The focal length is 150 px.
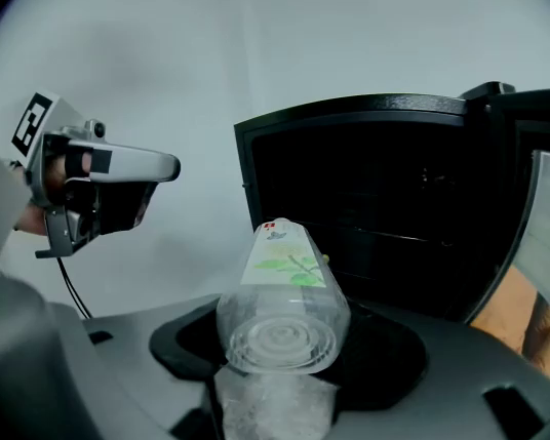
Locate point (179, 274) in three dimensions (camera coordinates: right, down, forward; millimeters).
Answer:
(-361, 200, 517)

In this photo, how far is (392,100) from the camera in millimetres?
122

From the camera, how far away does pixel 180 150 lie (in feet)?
1.55

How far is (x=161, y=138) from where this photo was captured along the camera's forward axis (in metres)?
0.41

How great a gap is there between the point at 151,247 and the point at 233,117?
1.932 ft

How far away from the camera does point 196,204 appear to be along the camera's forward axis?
21.83 inches

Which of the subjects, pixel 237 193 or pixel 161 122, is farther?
pixel 237 193

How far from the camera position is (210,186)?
59.2 centimetres

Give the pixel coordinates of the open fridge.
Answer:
[400, 212]

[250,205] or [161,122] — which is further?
[161,122]

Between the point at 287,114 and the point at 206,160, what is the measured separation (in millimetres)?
468

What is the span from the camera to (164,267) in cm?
47.2

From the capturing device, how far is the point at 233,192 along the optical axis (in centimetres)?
68.2

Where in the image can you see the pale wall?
(165, 57)

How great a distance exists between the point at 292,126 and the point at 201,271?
61.6 cm

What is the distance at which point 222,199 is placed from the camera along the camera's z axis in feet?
2.10

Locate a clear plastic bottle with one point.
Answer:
[287,273]

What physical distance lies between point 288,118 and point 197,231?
52.1 centimetres

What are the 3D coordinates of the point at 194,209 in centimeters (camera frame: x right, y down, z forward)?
(-30.1, -3.9, 55.0)

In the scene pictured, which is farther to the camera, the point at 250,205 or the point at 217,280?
the point at 217,280

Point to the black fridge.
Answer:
(370, 200)
